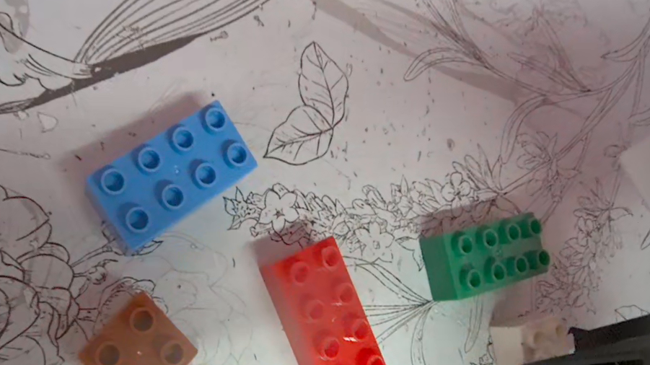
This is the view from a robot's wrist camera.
Whats the length of the blue brick at x=175, y=172
In centimetres, please.
6.4

Find the depth of the blue brick at x=175, y=172. In centimetres, please.
19.5

What depth does the camera see the small orange-brown studded plastic brick at x=141, y=352 at? In centimetres, please.
18.1

